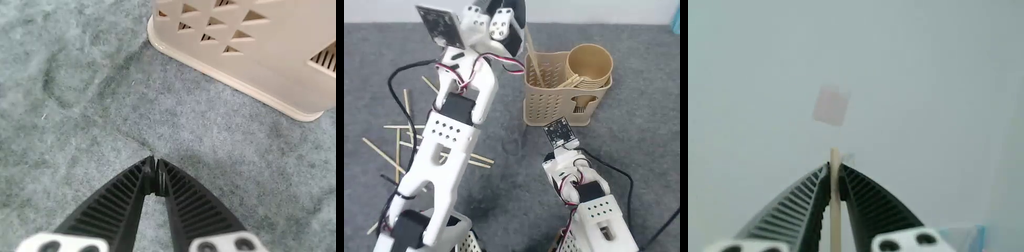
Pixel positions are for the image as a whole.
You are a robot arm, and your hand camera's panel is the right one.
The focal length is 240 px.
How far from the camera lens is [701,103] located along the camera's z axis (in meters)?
0.311

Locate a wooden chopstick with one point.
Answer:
(835, 205)
